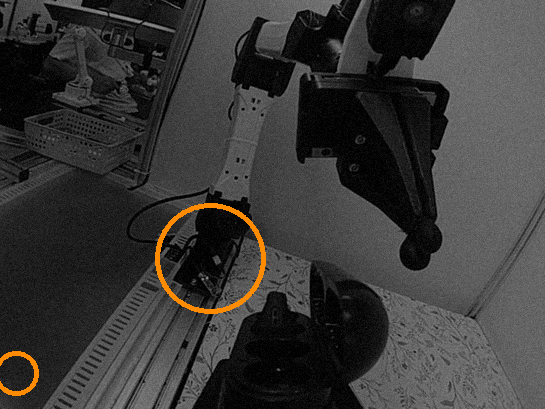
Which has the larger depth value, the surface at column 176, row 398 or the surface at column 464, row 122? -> the surface at column 464, row 122
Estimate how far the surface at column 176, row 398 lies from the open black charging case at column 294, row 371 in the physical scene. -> about 0.368 meters
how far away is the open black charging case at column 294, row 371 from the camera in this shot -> about 0.069 meters
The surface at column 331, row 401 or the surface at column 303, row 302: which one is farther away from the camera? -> the surface at column 303, row 302
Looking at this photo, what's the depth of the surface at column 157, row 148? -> about 0.788 meters
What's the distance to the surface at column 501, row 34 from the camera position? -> about 0.588 meters
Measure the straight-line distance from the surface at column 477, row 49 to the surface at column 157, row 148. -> about 0.810 meters
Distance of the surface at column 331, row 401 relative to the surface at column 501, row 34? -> about 0.867 meters
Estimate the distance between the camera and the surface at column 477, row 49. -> about 0.614 meters
